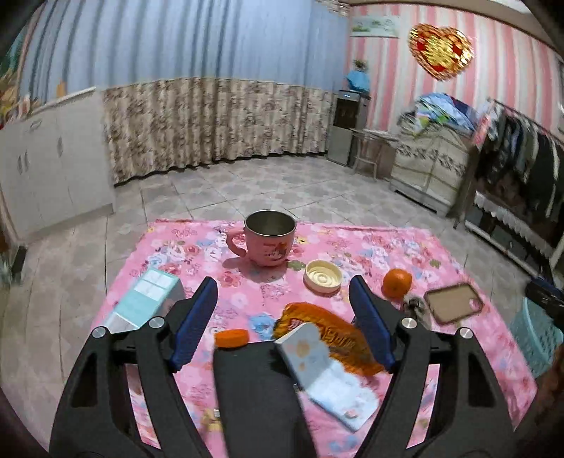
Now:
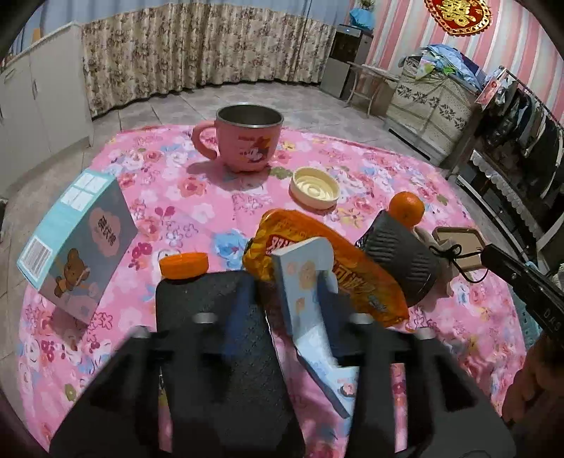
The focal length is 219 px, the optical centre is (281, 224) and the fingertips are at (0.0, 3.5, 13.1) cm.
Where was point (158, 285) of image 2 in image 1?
[214, 351]
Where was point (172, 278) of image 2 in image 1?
[223, 346]
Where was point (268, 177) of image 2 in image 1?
[287, 269]
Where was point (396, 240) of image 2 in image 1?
[372, 318]
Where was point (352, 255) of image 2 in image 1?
[346, 326]
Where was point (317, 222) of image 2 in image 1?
[319, 308]
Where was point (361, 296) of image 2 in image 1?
[356, 353]
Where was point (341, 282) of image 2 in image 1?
[341, 344]
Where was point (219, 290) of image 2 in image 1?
[257, 355]
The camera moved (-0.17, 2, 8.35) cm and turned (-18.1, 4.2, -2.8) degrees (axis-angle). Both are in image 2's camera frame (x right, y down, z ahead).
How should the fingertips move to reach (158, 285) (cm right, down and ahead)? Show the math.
Same point in image 1: (214, 351)
Lens distortion: too large to triangulate
Depth by eye ≈ 13.7 cm
Right of the camera ≈ -9.0 cm
Down from the camera ≈ 4.5 cm
From the fingertips = (right, down, depth) - fingertips = (-9.0, 4.5, 13.7) - (0.0, 3.5, 13.1) = (-9.0, 1.0, 0.6) cm
Would the fingertips close on that exact spot? no
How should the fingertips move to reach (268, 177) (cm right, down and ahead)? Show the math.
Same point in image 1: (287, 269)
Lens distortion: too large to triangulate
Depth by eye ≈ 25.8 cm
Right of the camera ≈ -1.5 cm
Down from the camera ≈ -5.7 cm
From the fingertips = (right, down, depth) - fingertips = (-1.5, -5.7, 25.8) - (0.0, 3.5, 13.1) = (-1.5, -9.2, 12.7) cm
Would the fingertips close on that exact spot? no
